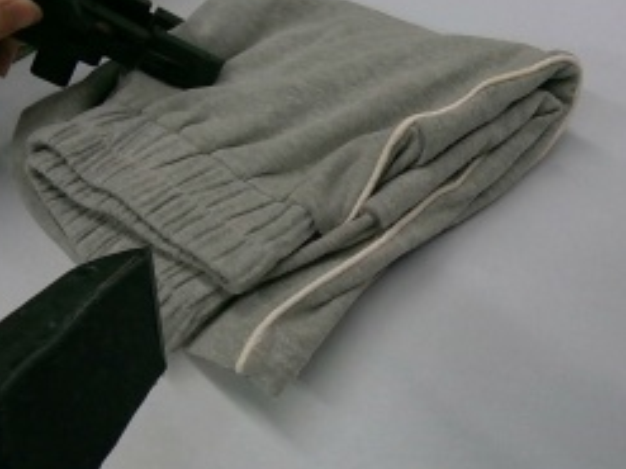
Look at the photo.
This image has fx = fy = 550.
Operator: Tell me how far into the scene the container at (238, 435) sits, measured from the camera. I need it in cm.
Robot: container not found
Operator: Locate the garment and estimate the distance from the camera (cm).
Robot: (325, 153), 23.8 cm
